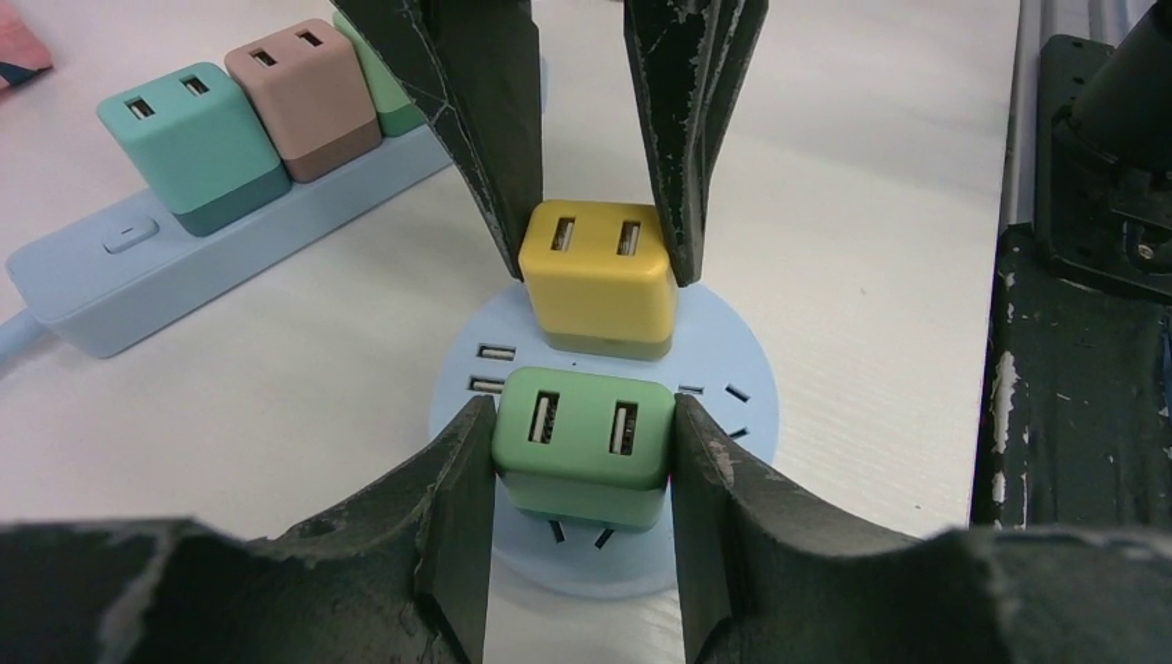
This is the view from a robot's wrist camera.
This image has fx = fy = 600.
Query: Is the plug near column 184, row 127 narrow enough to fit between fingers that open to 8 centimetres? (Y/N)
Result: Y.
Query: The plug stays where it is. Does the blue disc need to be moved left or right to reach it?
Result: Left.
Query: If the blue disc were slid to the plug, which way would it move in the image, down or up?
Result: Up.
